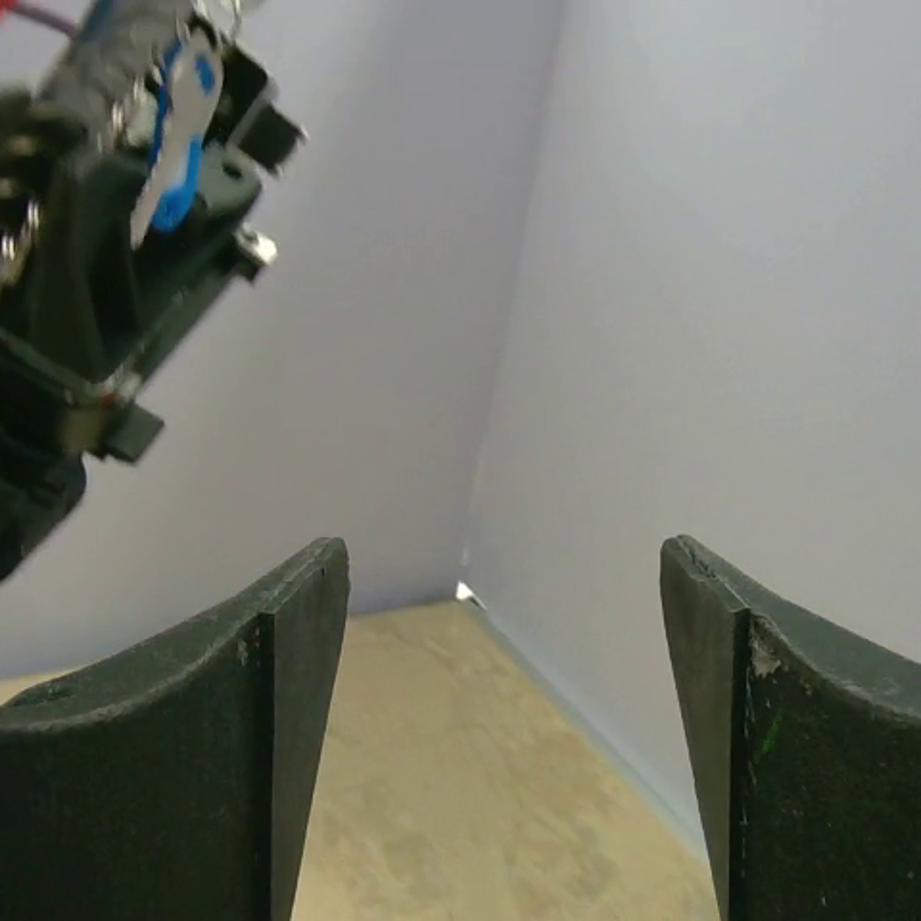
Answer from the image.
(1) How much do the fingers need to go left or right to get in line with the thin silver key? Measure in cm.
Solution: left 11.2
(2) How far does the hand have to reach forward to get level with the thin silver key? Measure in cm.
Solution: 20.0
